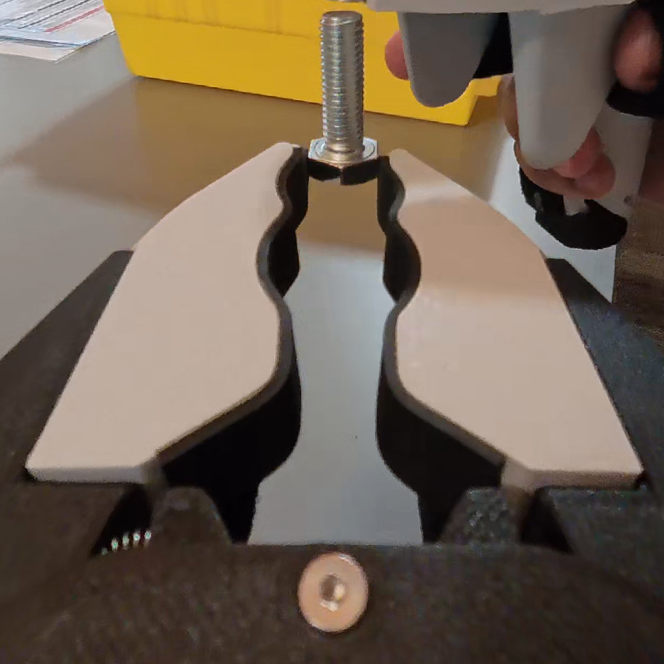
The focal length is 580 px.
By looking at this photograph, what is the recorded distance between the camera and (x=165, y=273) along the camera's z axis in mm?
91

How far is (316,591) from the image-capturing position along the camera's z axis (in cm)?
5.9

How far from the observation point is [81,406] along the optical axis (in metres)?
0.075

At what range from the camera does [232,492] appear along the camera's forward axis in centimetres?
8.1

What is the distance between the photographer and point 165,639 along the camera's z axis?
2.16 inches

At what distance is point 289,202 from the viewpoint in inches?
4.61

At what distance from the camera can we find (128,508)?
0.069 meters
